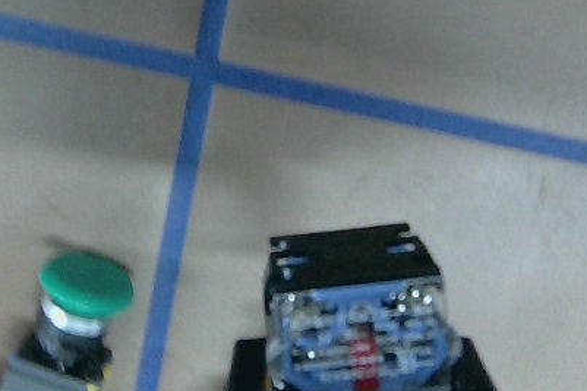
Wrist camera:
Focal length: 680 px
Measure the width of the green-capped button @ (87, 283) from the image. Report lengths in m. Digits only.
0.038
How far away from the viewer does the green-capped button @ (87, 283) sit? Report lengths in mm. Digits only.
302
